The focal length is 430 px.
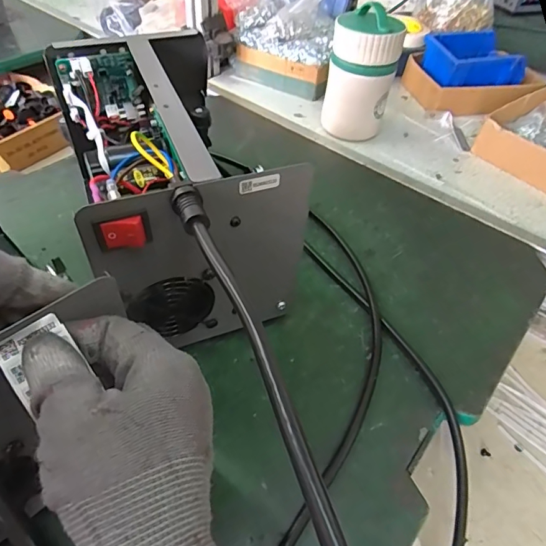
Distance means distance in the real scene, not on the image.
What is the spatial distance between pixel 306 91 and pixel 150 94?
38.2cm

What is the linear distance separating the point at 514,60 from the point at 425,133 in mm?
206

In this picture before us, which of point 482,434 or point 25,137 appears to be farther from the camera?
point 25,137

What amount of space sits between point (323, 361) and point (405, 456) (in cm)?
10.1

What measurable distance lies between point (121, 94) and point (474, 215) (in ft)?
1.465

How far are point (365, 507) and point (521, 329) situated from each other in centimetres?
24.1

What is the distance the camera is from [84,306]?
20.6 cm

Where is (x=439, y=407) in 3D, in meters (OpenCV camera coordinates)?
(0.141, 0.114, 0.365)

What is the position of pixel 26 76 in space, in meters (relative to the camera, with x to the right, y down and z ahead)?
(-0.466, -0.372, 0.815)

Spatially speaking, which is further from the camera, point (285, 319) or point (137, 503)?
point (285, 319)

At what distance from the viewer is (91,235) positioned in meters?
0.256

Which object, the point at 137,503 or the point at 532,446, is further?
the point at 532,446

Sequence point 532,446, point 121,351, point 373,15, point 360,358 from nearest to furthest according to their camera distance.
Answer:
point 121,351
point 360,358
point 532,446
point 373,15

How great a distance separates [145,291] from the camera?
308 millimetres

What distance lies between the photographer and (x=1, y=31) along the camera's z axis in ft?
2.881

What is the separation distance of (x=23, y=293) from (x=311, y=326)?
27.3 cm

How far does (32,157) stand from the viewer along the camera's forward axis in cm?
70.0

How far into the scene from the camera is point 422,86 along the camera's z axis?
30.90 inches

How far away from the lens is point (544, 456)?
431mm

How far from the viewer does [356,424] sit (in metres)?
0.350

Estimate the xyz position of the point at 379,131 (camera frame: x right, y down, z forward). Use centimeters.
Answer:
(17.1, -22.7, 69.0)

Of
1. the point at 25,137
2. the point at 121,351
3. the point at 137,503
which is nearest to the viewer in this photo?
the point at 137,503

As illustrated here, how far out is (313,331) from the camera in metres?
0.412
